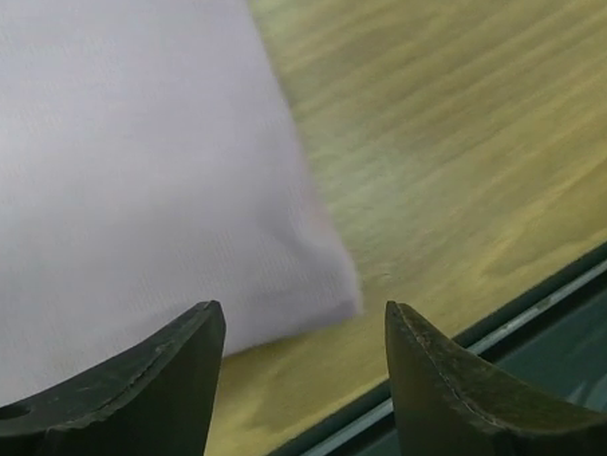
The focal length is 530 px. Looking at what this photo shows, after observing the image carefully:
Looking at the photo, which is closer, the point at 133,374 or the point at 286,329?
the point at 133,374

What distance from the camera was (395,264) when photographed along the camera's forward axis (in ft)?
0.63

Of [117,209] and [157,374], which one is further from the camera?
[117,209]

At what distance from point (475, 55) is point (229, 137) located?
0.09 meters

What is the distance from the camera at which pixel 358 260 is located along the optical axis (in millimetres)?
188

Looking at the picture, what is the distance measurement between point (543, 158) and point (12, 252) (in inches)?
7.34

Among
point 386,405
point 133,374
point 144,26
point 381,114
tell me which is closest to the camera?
point 133,374

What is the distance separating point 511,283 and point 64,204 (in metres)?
0.16

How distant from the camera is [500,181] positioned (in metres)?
0.20

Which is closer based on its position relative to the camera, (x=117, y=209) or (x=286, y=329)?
(x=117, y=209)

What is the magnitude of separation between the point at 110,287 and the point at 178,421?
2.96 inches

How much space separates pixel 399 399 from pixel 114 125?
0.371 feet

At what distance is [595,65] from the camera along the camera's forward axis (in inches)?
7.74

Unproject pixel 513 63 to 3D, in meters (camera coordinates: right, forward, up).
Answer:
(0.076, 0.188, 0.059)

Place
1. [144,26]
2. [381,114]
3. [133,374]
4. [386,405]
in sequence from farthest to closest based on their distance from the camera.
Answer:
[386,405] → [381,114] → [144,26] → [133,374]

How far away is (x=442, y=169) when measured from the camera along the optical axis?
18.9 centimetres

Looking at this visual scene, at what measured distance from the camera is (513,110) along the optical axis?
192 mm

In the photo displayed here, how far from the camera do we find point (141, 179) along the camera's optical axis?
0.16 metres

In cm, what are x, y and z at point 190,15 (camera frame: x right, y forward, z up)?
(-3.3, 16.0, 6.3)

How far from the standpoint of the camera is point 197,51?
0.531 feet

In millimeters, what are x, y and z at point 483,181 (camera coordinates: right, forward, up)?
(67, 194, 17)

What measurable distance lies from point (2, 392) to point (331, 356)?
109 millimetres

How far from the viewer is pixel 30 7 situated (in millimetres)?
149
